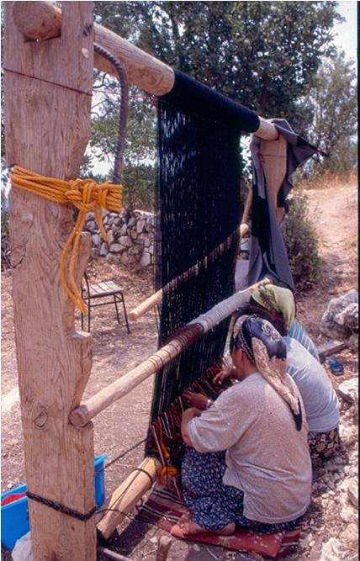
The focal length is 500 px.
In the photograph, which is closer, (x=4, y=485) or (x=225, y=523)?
(x=225, y=523)

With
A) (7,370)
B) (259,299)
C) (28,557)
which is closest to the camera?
(28,557)

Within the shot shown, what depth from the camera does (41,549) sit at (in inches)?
75.3

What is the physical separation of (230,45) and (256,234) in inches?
155

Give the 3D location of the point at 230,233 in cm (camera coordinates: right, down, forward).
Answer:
(32, -30, 319)

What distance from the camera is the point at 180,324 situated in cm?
261

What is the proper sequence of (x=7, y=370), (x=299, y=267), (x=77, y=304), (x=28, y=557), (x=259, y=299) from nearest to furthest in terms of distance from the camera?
(x=77, y=304) < (x=28, y=557) < (x=259, y=299) < (x=7, y=370) < (x=299, y=267)

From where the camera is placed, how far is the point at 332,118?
47.4 ft

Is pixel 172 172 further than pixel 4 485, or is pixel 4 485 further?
pixel 4 485

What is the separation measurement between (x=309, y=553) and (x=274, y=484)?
357 millimetres

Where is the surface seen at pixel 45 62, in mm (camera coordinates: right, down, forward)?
(-390, -634, 1442)

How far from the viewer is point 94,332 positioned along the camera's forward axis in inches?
220

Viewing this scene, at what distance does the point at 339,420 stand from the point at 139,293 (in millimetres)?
4280

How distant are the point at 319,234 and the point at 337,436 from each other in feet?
19.4

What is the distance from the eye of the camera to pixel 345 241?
816 centimetres

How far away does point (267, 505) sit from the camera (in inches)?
86.0

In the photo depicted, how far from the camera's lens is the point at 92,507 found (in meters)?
1.81

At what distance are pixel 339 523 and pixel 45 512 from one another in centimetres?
138

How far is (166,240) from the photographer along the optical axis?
2350mm

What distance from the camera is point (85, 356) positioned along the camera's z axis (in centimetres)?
164

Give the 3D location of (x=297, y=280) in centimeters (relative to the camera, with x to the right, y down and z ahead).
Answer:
(158, 0, 670)

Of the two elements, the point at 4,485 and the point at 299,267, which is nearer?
the point at 4,485

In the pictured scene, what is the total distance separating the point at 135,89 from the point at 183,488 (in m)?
5.90
